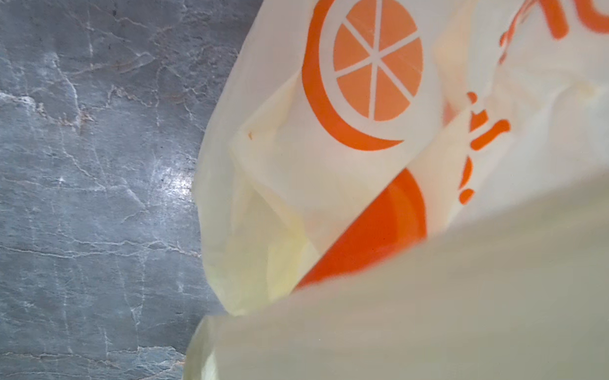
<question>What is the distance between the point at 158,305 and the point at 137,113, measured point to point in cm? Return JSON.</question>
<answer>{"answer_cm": 9.2}</answer>
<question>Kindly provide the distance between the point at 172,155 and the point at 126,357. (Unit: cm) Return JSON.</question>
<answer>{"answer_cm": 11.3}</answer>
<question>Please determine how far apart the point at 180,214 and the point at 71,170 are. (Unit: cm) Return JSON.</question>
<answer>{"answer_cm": 4.7}</answer>
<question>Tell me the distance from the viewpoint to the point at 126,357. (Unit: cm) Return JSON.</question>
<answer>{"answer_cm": 18.0}</answer>
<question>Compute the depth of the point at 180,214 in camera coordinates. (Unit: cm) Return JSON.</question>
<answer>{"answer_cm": 14.7}</answer>
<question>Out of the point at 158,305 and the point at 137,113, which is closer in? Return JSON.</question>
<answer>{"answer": "point at 137,113"}</answer>
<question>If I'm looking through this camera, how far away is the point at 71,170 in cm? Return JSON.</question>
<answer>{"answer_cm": 13.3}</answer>
